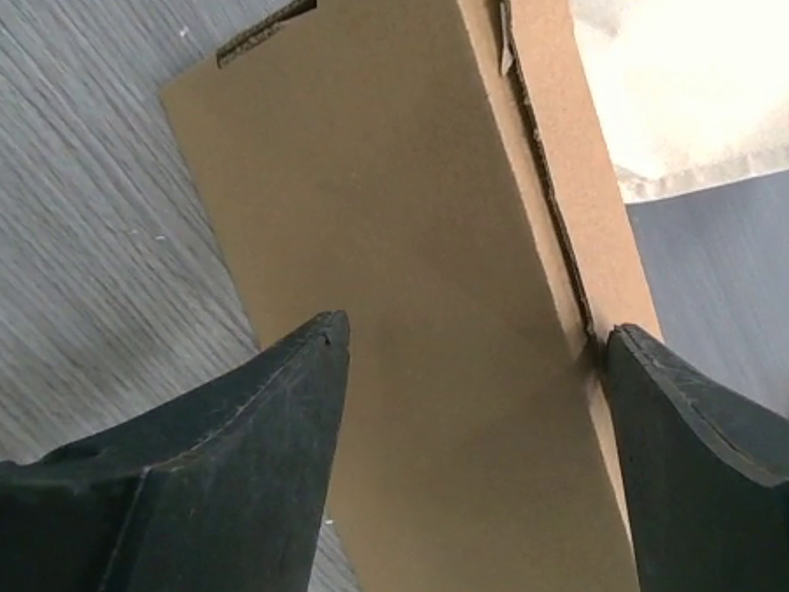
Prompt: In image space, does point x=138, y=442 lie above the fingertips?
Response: No

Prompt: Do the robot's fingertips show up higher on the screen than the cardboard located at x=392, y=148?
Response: No

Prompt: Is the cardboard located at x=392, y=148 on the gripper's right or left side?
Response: Left

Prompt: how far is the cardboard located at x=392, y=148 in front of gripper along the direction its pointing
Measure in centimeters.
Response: 3.6 centimeters

